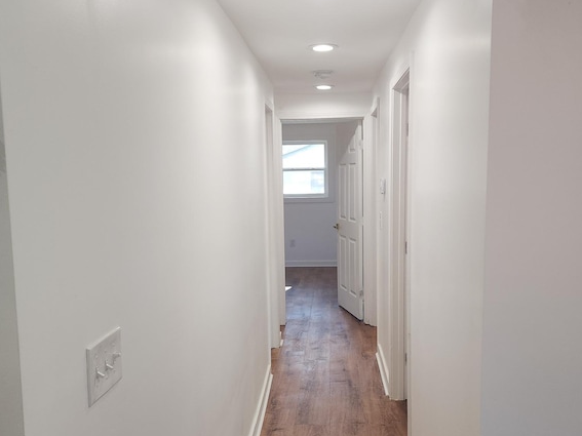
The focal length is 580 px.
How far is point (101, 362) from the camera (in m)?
1.192
